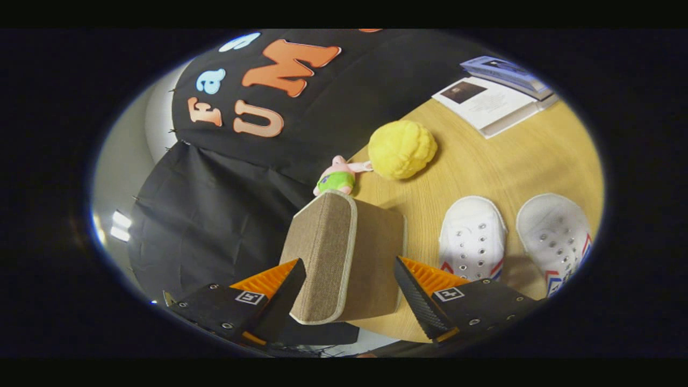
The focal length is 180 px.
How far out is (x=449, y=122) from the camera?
1.036 ft

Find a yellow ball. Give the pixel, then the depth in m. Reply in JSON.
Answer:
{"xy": [402, 149], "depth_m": 0.295}

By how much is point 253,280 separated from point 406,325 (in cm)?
23.0

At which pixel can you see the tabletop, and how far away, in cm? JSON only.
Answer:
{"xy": [484, 161], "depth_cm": 21.1}

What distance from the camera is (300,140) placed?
2.766 feet

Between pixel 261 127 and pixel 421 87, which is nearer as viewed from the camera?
pixel 421 87

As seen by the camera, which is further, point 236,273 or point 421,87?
point 236,273

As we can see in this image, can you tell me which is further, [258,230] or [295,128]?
[258,230]

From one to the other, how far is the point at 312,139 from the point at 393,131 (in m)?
0.617

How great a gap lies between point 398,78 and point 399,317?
75.7 cm

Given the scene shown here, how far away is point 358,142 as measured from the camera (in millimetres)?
812

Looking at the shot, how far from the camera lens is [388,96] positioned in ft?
1.789

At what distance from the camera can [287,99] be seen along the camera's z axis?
607 mm

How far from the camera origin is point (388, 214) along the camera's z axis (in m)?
0.279

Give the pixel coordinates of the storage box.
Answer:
(347, 255)

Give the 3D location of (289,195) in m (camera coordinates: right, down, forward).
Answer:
(-0.419, -0.038, 1.181)

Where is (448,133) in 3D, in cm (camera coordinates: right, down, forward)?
(21.1, -16.4, 30.8)

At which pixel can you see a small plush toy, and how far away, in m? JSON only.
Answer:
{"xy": [335, 177], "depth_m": 0.545}

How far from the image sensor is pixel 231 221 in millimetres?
891

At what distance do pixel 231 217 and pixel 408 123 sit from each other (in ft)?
3.497

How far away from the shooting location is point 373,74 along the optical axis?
1.536ft
